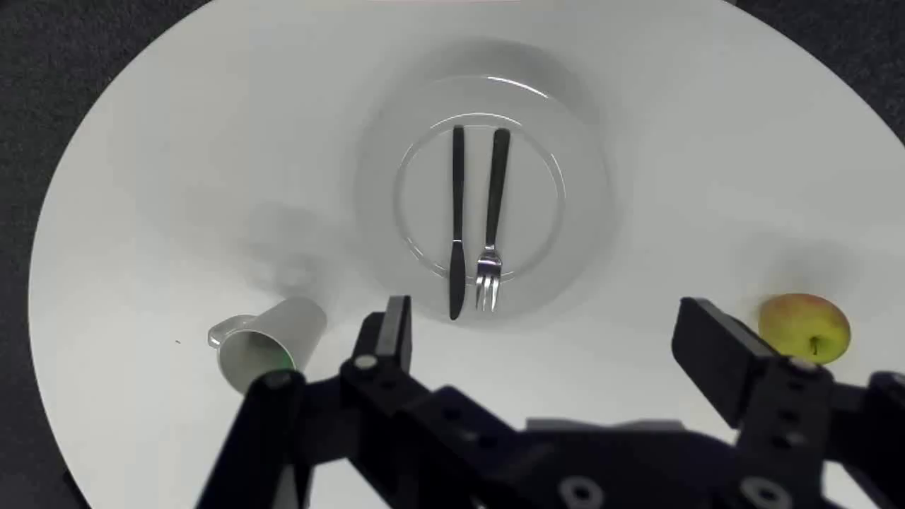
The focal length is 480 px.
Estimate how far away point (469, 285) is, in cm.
53.1
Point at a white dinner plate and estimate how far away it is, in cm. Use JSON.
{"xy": [534, 201], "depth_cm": 49.2}
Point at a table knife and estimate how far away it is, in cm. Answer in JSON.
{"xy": [457, 220], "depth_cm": 50.7}
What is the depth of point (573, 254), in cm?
49.5
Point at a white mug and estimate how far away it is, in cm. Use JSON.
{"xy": [295, 326], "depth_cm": 51.7}
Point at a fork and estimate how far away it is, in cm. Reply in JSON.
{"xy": [495, 206], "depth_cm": 49.5}
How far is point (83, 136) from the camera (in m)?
0.563
